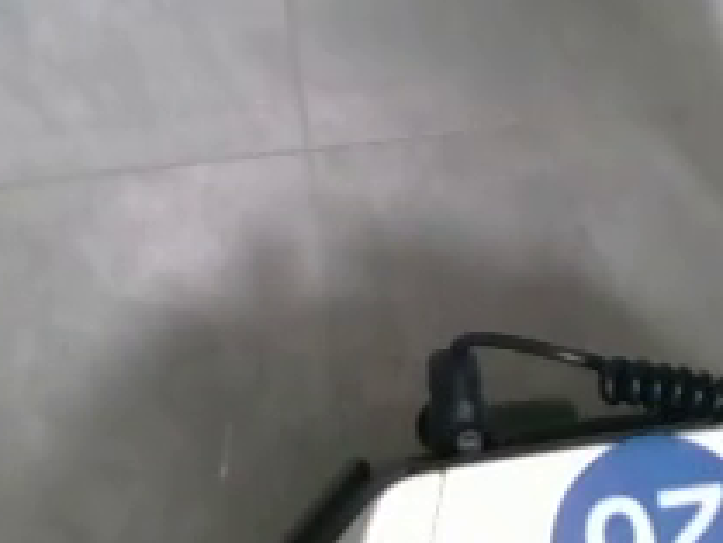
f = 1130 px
estimated depth of point 43,274 - 70.9 cm.
depth reading for point 503,153 - 76.0 cm.
point 257,15 depth estimate - 73.8 cm.
point 434,278 z-depth - 74.7 cm.
point 665,444/point 347,357 farther from lens - Point 347,357.
point 638,25 distance from viewpoint - 78.1 cm.
est. distance point 257,15 to point 638,25 - 25.9 cm.
